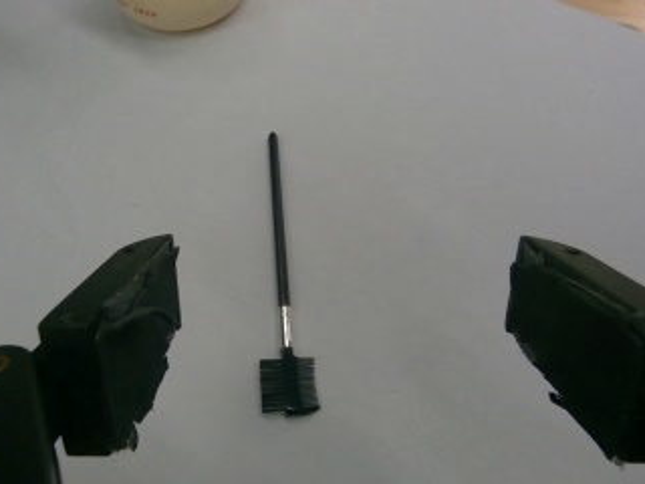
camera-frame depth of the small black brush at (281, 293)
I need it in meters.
0.216 meters
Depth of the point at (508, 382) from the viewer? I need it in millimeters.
198 millimeters
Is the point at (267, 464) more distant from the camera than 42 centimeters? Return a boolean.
false
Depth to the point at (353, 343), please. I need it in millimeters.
206 millimeters
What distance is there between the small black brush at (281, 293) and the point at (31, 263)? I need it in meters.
0.134 meters
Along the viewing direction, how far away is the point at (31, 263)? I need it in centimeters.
22.3 centimeters
